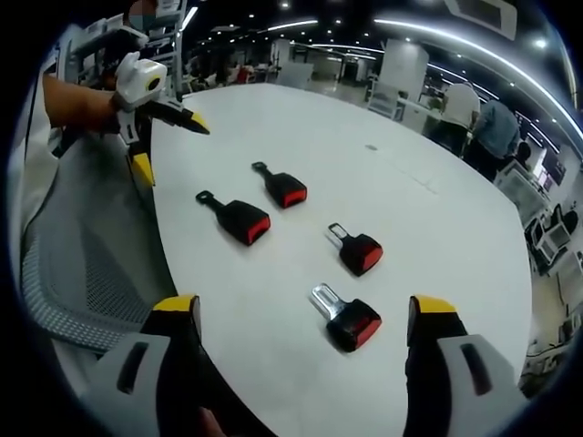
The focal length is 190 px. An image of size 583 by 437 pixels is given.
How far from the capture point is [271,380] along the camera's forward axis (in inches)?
6.02

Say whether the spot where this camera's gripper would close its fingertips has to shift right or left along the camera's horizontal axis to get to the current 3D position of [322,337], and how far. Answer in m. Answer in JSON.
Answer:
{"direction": "right", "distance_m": 0.027}

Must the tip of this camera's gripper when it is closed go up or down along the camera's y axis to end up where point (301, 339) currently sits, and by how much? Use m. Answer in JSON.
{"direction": "down", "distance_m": 0.080}

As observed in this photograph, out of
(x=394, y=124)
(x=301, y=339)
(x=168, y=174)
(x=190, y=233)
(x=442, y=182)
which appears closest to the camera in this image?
(x=301, y=339)

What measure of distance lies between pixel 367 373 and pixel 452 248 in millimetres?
335

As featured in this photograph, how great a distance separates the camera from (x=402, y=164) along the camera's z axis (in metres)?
0.60

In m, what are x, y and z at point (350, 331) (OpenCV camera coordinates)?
(0.059, 0.127, 0.181)

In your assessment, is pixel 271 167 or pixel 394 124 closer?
pixel 271 167

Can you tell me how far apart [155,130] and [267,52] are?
5069 mm

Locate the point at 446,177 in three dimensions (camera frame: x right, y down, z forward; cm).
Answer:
(63.7, -17.2, 62.7)

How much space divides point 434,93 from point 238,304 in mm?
4869

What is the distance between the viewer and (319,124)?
0.72m

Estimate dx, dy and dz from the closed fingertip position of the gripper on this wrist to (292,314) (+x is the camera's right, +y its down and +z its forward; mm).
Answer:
(-9, 57, 90)

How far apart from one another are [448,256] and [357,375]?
1.013 feet

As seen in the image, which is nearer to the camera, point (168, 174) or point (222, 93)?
point (168, 174)

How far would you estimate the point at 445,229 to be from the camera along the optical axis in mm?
372

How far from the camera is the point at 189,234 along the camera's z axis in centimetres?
28.0

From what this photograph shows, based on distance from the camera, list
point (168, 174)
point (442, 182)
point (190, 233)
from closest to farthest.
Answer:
point (190, 233) → point (168, 174) → point (442, 182)

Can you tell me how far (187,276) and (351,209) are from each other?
12.27 inches

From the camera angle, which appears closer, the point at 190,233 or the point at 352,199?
the point at 190,233

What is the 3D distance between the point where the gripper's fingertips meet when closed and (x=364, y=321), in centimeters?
11.3

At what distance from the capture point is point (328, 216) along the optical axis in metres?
0.35

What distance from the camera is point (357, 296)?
0.791 ft

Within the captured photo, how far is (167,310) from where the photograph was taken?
0.253ft

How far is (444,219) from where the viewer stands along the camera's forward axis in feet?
1.32

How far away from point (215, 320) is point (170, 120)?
303 mm

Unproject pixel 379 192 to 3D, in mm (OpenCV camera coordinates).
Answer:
(199, -60, 435)
